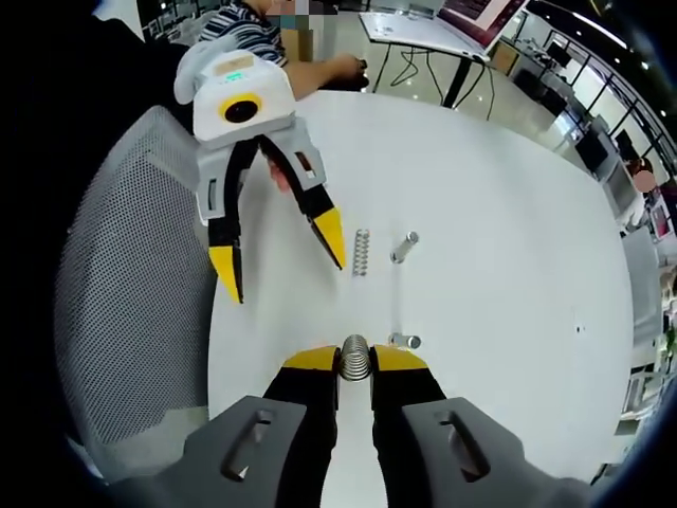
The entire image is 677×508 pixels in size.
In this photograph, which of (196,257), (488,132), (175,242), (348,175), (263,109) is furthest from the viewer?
(488,132)

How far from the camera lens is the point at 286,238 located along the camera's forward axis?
0.258 metres

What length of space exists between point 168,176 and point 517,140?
698 mm

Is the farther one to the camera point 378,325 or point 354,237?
point 354,237

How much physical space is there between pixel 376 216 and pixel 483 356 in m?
0.223

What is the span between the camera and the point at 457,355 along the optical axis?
0.214 m

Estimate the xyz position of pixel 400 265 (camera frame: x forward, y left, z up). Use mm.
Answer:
(252, -61, -16)

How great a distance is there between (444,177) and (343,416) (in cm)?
34.8

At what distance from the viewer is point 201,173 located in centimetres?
14.2

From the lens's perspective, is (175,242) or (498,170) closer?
(175,242)

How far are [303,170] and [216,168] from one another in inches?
2.78

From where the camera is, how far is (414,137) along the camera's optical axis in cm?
34.3

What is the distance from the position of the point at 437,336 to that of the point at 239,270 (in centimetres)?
21.1

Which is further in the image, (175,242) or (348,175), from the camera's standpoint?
(348,175)

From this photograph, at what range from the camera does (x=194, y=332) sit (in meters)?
0.220

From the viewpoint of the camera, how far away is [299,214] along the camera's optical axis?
0.271 metres

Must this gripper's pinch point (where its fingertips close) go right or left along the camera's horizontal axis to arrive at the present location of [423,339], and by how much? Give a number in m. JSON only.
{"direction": "right", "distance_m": 0.080}

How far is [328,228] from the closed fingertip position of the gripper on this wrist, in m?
0.095

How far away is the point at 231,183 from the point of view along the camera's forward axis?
15.6 centimetres

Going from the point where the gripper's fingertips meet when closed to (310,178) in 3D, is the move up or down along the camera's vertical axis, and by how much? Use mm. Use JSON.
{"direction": "up", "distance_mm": 118}

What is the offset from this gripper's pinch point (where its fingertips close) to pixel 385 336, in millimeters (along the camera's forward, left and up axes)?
(96, -37, -27)

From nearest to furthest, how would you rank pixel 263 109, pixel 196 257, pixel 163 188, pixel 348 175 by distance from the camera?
1. pixel 263 109
2. pixel 163 188
3. pixel 196 257
4. pixel 348 175

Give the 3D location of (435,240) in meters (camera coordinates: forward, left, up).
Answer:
(0.267, -0.111, 0.013)

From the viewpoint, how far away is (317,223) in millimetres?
170

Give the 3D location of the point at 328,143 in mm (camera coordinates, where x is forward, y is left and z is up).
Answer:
(322, 29, 168)

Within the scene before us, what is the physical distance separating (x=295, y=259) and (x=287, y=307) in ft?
0.179

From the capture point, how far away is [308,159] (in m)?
0.166
